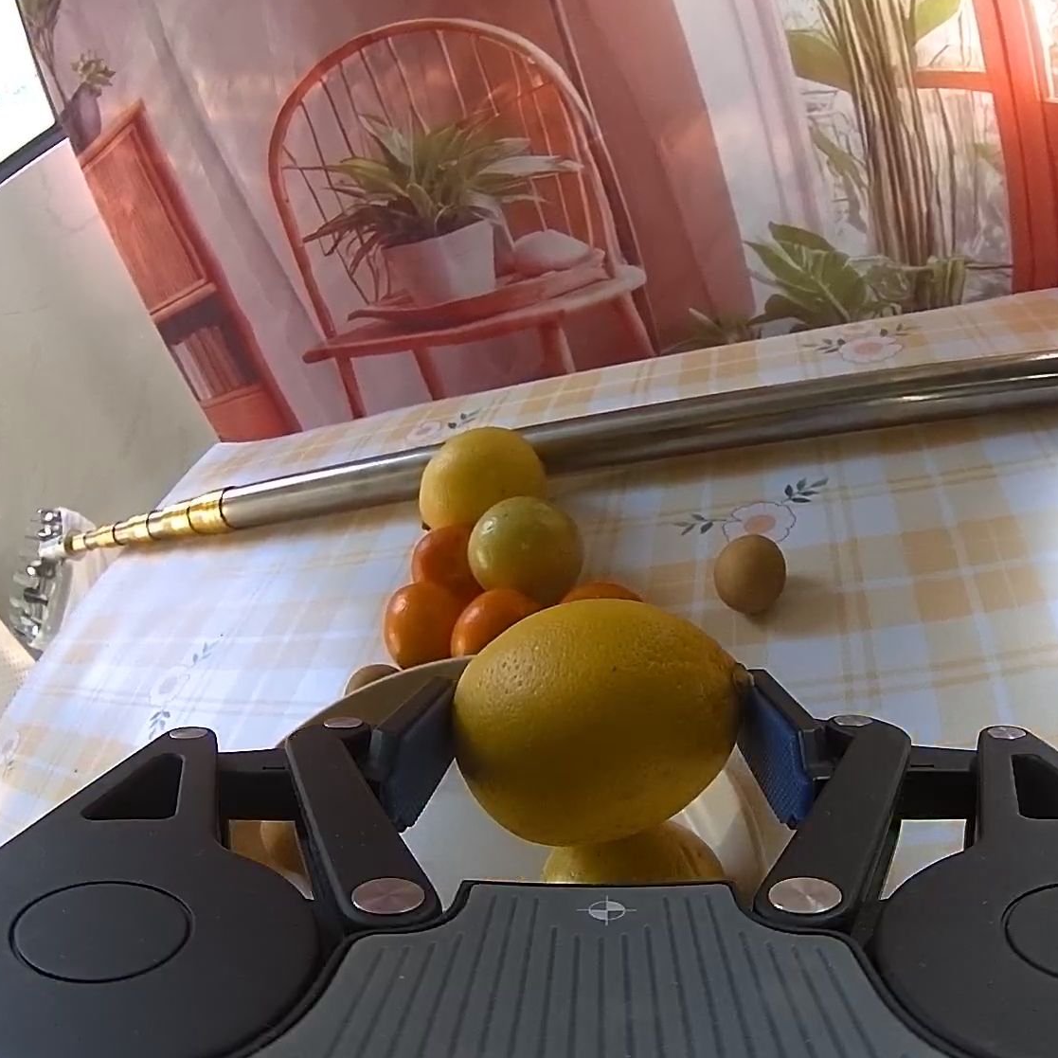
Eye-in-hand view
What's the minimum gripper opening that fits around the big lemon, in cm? Probably around 4.9 cm.
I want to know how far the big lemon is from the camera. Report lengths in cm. The camera is 11.1 cm from the big lemon.
